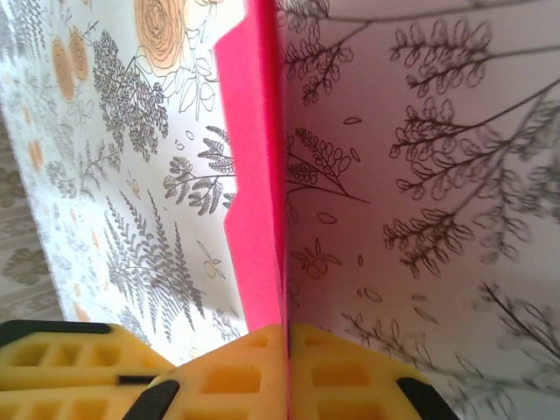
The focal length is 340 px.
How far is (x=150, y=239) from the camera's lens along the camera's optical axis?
0.19 m

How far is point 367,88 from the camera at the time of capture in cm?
7.6

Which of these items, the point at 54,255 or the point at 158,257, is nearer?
the point at 158,257

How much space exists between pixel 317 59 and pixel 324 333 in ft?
0.22

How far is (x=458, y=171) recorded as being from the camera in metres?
0.07

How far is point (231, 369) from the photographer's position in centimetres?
7.0

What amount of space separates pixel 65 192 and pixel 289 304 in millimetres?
297

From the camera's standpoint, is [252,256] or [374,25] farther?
[252,256]

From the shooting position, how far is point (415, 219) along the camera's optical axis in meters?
0.08

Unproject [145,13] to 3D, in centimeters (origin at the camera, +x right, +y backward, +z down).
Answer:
(-5.5, -13.6, -7.9)

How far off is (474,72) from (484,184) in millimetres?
20

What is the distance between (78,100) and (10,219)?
480 mm

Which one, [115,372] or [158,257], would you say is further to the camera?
[158,257]

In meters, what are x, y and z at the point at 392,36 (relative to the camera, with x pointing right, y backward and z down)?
(0.023, -0.069, -0.036)

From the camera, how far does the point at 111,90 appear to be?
18.1cm

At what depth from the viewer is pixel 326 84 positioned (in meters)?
0.08

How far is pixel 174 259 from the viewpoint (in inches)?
6.92

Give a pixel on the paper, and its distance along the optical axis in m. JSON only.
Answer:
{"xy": [255, 175], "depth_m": 0.110}
